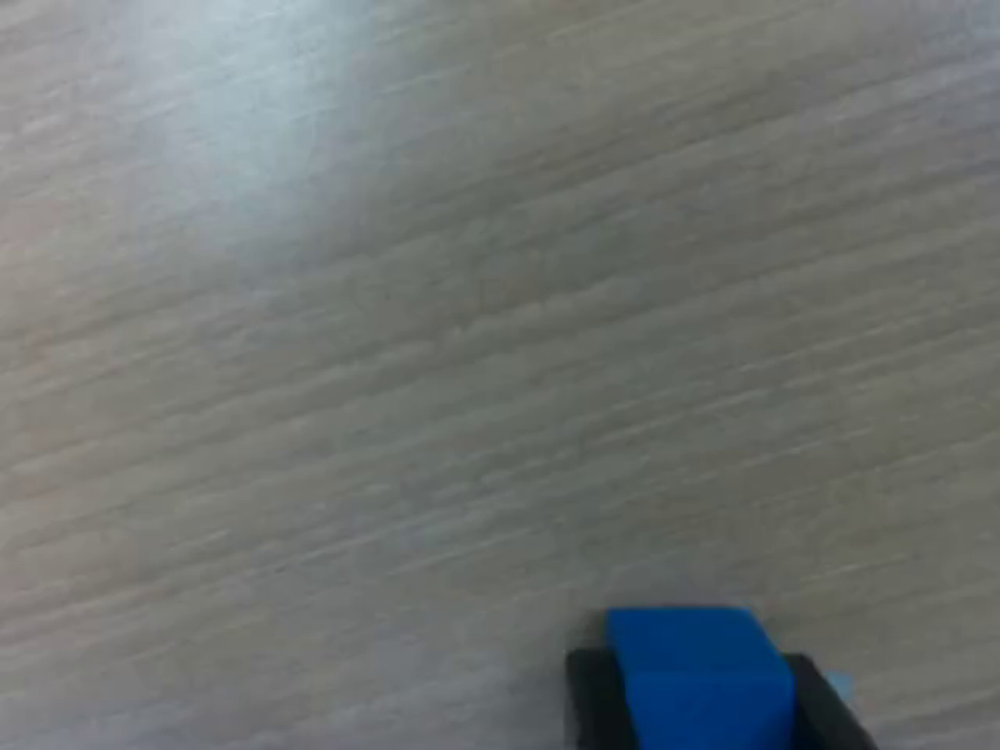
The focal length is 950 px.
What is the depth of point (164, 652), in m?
0.18
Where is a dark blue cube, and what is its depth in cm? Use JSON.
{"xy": [710, 686], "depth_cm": 14.0}
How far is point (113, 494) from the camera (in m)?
0.17
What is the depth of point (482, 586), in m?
0.17
